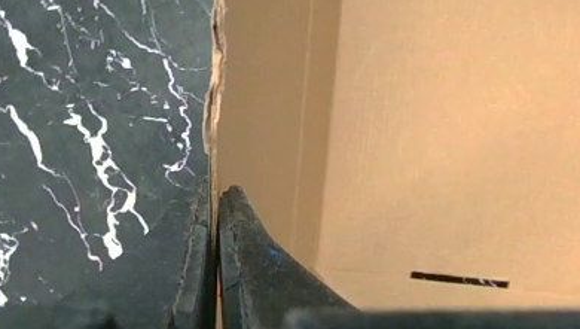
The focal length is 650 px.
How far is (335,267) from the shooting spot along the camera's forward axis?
1.413ft

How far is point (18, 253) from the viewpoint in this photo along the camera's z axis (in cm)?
46.8

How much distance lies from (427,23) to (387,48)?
0.095 feet

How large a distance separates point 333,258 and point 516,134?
0.138m

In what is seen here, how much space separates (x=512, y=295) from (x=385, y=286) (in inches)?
3.05

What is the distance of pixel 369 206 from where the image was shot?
0.425 m

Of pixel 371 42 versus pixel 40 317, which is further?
pixel 371 42

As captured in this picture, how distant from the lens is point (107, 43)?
0.442m

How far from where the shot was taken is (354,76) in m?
0.418

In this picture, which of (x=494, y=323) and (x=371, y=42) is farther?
(x=371, y=42)

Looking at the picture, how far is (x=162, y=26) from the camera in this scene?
1.431 feet

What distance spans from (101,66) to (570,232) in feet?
1.070

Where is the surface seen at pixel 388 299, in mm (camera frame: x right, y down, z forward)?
(62, 86, 429)

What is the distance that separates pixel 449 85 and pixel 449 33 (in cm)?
3.2

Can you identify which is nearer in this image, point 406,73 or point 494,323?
point 494,323

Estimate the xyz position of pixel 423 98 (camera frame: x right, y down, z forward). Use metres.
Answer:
(0.083, -0.042, 0.415)

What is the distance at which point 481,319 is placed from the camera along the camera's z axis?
0.035 m

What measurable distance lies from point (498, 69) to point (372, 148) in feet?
0.299

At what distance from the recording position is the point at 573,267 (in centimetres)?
42.0

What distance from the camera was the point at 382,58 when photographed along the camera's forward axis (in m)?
0.415

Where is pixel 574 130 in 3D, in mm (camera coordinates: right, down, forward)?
(173, -22, 411)
